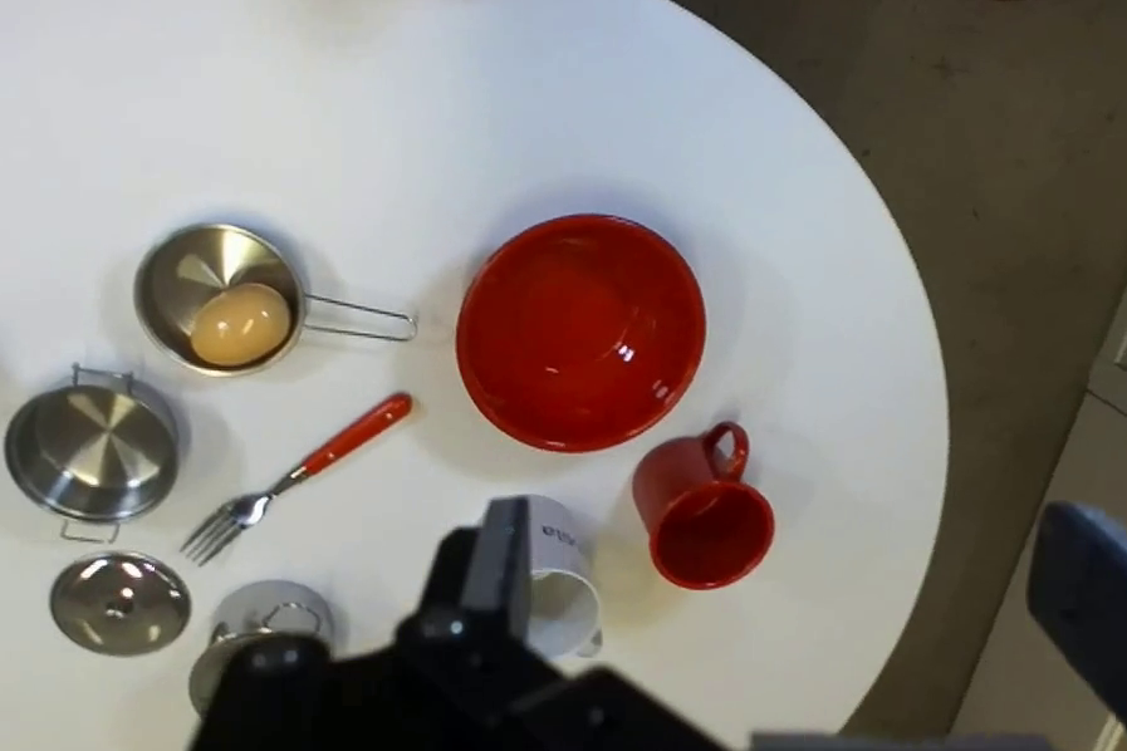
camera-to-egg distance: 56.2 centimeters
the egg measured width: 6.4 centimeters
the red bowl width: 16.1 centimeters
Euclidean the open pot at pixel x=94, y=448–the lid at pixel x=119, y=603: 12.7 centimeters
